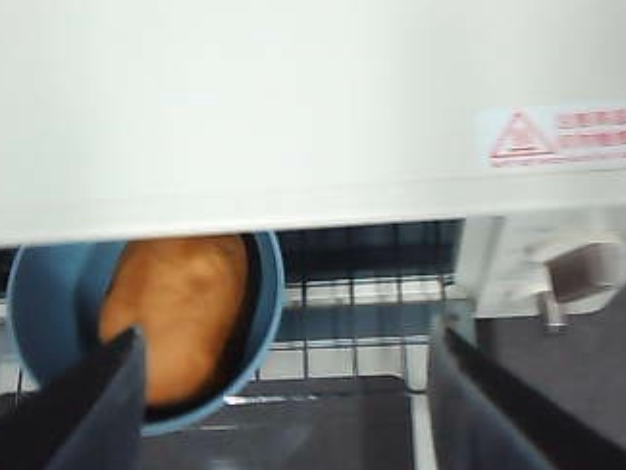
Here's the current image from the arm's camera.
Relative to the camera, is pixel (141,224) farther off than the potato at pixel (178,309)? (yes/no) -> No
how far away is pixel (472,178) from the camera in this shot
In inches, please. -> It's roughly 11.8in from the lens.
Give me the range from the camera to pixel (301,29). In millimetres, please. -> Roughly 323mm.
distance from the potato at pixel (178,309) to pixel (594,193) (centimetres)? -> 17.2cm or so.
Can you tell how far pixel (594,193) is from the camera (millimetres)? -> It's 295mm away.
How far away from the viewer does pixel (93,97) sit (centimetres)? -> Roughly 32.2cm from the viewpoint.
